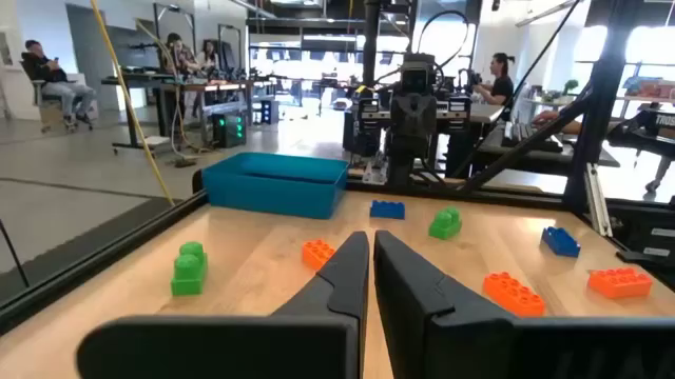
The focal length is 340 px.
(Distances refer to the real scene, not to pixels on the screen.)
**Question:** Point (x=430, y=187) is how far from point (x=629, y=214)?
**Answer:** 15.4 inches

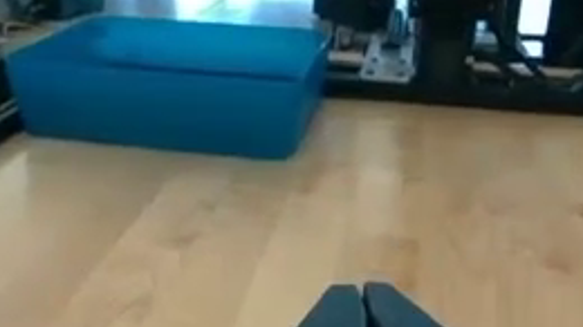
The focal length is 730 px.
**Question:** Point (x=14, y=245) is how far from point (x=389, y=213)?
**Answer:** 9.7 inches

